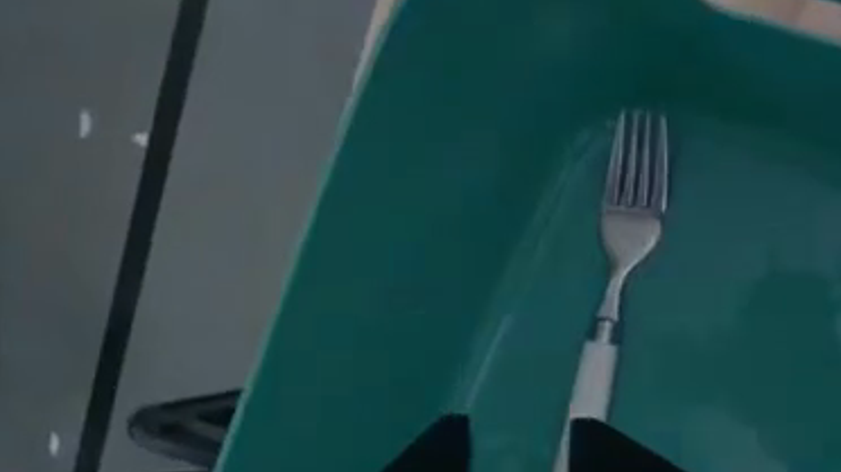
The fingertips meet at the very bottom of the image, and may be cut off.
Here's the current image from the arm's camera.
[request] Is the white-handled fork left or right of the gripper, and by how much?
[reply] Right by 2.1 inches.
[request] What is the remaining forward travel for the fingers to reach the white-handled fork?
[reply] About 7.1 inches.
